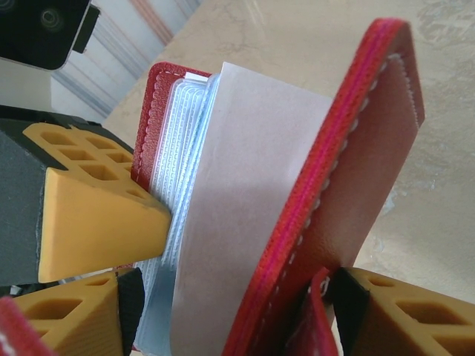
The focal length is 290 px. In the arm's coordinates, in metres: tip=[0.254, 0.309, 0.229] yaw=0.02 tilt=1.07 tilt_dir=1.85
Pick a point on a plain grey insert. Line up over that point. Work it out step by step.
Plain grey insert: pixel (245, 185)
Going straight down, the gripper lands at: (237, 281)
Gap right in the picture ≈ 0.009 m
Gap up in the picture ≈ 0.025 m
Picture right, in the arm's axes = (cos(yaw), sin(yaw)) = (cos(0.02), sin(0.02)) = (1.000, 0.020)
Picture up, in the arm's axes = (-sin(yaw), cos(yaw)) = (-0.020, 1.000)
Move = gap right * picture right + gap up * picture up = 0.009 * (1.000, 0.020) + 0.025 * (-0.020, 1.000) = (0.008, 0.025) m
Goal = tip + move = (0.254, 0.309) + (0.008, 0.025) = (0.262, 0.334) m
Distance to move = sqrt(0.008^2 + 0.025^2) = 0.026 m
Lined up before the move (within 0.02 m)? 0.026 >= 0.02, so no
